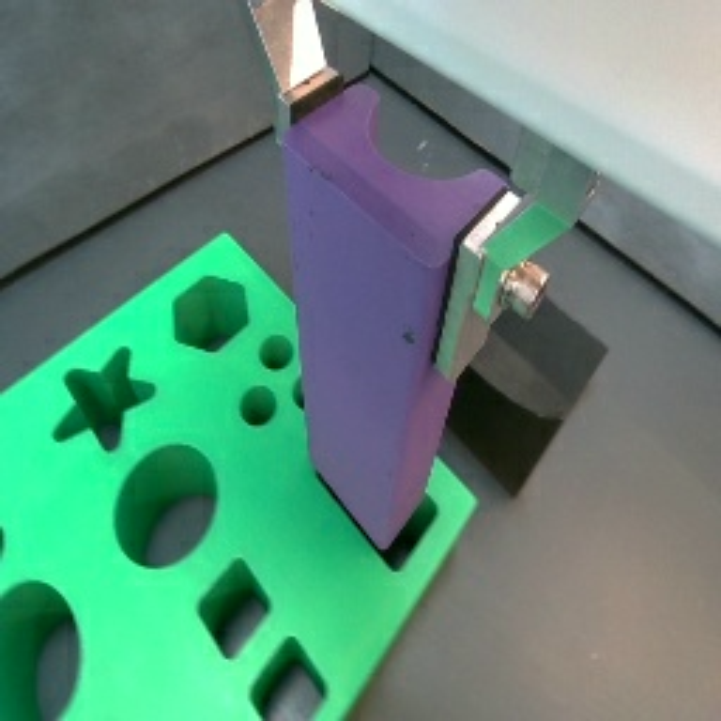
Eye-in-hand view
1. Find the real distance, not the image one, between the surface at (x=291, y=150) and the surface at (x=330, y=460).
(a) 12.1 cm
(b) 8.5 cm
(a)
2. The surface at (x=252, y=480) is how far from the camera?
(a) 44.4 cm
(b) 24.2 cm
(b)
3. Give me the difference in range between the surface at (x=237, y=88) and the surface at (x=330, y=460), the first being farther.
(a) 25.1 cm
(b) 7.4 cm
(c) 13.6 cm
(a)
4. Where along the depth axis is the surface at (x=271, y=494), counting from the camera?
(a) 51.8 cm
(b) 35.1 cm
(c) 23.8 cm
(d) 76.4 cm
(c)
5. camera distance: the surface at (x=167, y=378) less than the surface at (x=311, y=440)?
(a) Yes
(b) No
(b)
6. I want to know how far the surface at (x=291, y=150) is from the camera.
(a) 27.8 cm
(b) 12.7 cm
(b)
